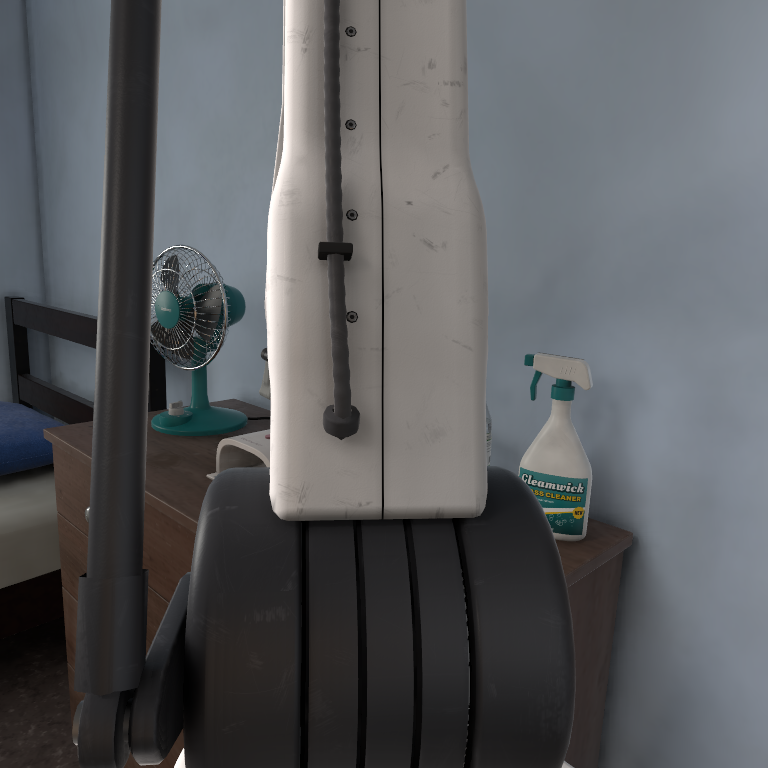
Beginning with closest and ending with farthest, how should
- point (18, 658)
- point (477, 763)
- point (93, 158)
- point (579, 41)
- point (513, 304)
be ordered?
point (477, 763)
point (579, 41)
point (513, 304)
point (18, 658)
point (93, 158)

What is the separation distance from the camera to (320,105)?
0.810ft

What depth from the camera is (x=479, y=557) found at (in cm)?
22.6

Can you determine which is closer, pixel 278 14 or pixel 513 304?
pixel 513 304

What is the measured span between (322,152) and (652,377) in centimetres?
85.0

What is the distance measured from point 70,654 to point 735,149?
5.370 ft

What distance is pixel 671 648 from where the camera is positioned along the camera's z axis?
39.75 inches

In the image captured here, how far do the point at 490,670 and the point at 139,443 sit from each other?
0.130m

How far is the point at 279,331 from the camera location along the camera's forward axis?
0.232m

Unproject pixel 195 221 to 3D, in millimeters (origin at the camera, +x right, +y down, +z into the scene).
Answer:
(-518, -447, 1820)

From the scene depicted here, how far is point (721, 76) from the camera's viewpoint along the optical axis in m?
0.866

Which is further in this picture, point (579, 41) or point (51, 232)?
point (51, 232)

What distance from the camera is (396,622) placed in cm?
21.2

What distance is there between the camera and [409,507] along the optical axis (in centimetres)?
23.1

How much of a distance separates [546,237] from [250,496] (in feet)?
3.064

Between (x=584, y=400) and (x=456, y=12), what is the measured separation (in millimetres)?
871

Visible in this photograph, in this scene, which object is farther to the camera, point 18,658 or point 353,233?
point 18,658

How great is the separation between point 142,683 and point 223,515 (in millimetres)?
60

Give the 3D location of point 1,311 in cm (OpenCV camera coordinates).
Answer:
(-149.7, -28.4, 259.2)

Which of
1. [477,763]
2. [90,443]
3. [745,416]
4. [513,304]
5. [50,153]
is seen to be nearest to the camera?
[477,763]

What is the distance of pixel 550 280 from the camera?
3.536 feet

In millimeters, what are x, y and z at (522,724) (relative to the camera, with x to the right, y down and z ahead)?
(45, 110, 215)

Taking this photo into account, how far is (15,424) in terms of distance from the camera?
1.969 meters
